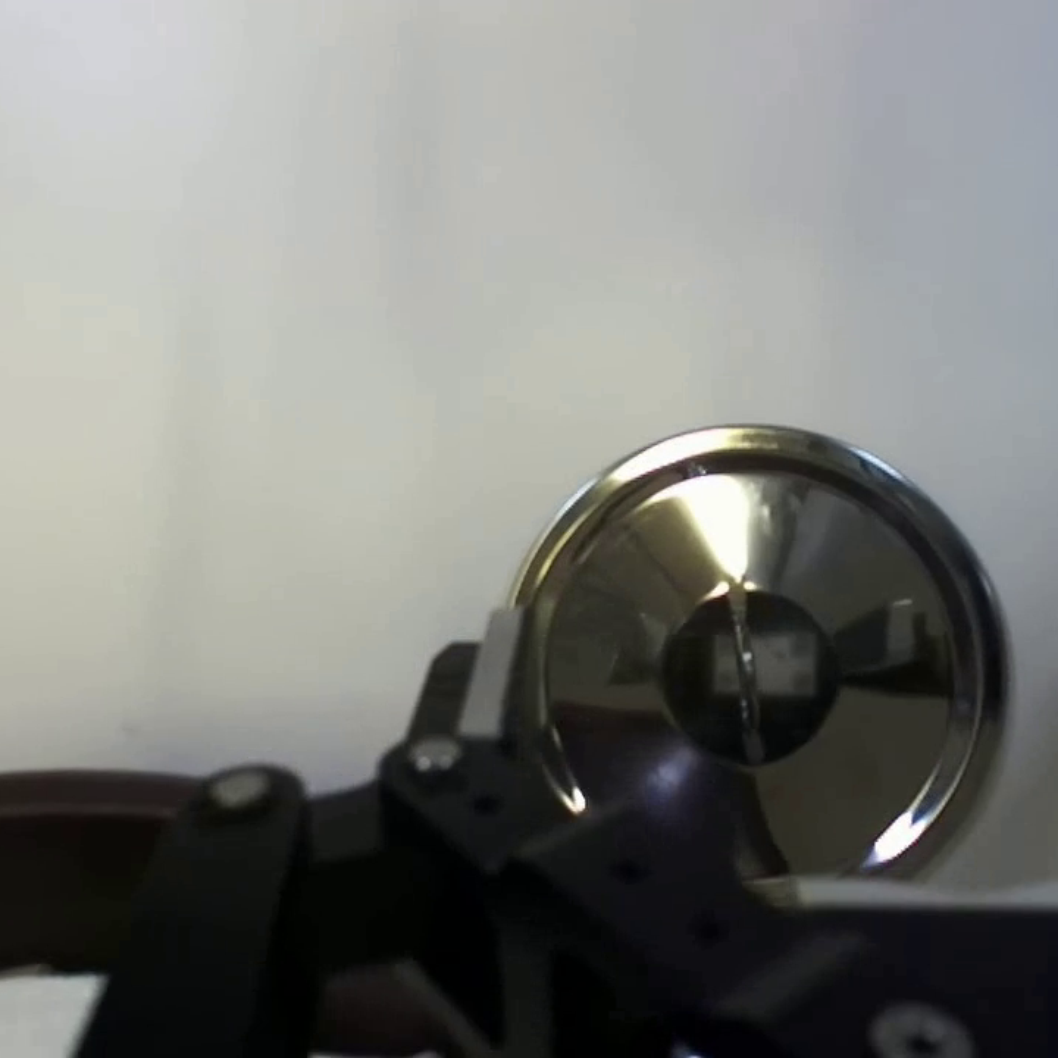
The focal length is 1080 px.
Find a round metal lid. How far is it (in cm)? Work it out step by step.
Location: (764, 670)
Edge pixels: (529, 557), (997, 736)
Size in the image = sqrt((997 - 529)^2 + (736 - 557)^2) = 501 px
Real size ≈ 9.9 cm
Depth = focal length * real size / size in the image = 1080 * 9.9 / 501 = 21.3 cm
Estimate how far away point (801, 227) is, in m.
0.222
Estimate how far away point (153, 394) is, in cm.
23.5
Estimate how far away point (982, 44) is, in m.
0.219
